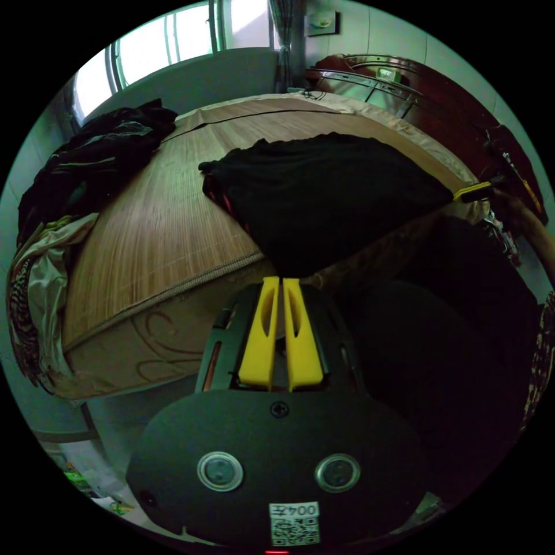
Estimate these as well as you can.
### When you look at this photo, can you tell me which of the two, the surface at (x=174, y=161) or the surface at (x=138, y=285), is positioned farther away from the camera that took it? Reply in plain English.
Of the pair the surface at (x=174, y=161) and the surface at (x=138, y=285), the one farther out is the surface at (x=174, y=161).

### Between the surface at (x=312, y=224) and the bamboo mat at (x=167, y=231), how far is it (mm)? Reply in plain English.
The vector from the bamboo mat at (x=167, y=231) to the surface at (x=312, y=224) has a length of 245 mm.

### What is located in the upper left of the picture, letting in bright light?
It is a window.

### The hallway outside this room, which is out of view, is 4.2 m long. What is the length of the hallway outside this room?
The hallway outside this room is 4.2 m long.

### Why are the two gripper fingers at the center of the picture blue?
The two gripper fingers are not blue; they are yellow.

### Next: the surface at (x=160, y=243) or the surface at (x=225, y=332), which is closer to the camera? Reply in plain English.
Comparing the surface at (x=160, y=243) and the surface at (x=225, y=332), the smaller distance from the camera belongs to the surface at (x=225, y=332).

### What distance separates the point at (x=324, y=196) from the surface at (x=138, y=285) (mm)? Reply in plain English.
From the point at (x=324, y=196) to the surface at (x=138, y=285) it is 330 mm.

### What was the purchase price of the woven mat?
The photo cannot show that.

